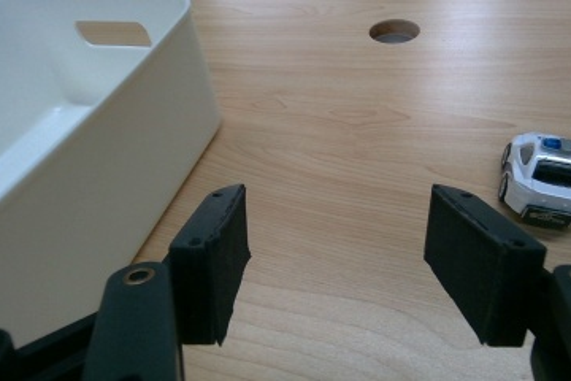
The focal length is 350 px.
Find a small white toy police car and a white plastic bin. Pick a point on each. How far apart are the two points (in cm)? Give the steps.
Small white toy police car: pixel (549, 186), depth ≈ 17.3 cm
White plastic bin: pixel (95, 115), depth ≈ 15.2 cm
Difference in the image plane ≈ 21.8 cm
Depth difference = 17.3 - 15.2 = 2.1 cm
Straight-line distance = sqrt(difference in the image plane^2 + depth difference^2) = sqrt(21.8^2 + 2.1^2) = 21.9 cm
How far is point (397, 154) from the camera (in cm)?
23.7
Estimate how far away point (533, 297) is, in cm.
7.0
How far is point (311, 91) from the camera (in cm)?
29.7
